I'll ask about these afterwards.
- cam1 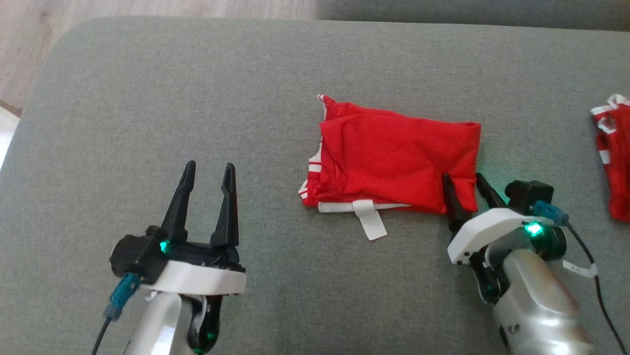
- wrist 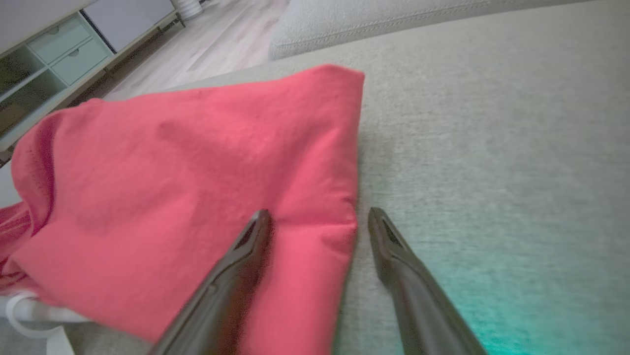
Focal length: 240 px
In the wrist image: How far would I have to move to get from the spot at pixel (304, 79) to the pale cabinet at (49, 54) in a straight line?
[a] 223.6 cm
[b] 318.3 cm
a
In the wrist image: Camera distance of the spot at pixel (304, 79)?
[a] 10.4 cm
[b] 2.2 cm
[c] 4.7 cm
a
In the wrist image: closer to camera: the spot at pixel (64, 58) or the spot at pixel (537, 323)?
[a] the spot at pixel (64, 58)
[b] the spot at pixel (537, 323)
b
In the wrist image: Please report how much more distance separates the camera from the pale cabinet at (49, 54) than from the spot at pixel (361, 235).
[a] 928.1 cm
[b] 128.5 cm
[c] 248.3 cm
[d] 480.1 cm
b
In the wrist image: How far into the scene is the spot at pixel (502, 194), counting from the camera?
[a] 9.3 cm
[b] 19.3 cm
a
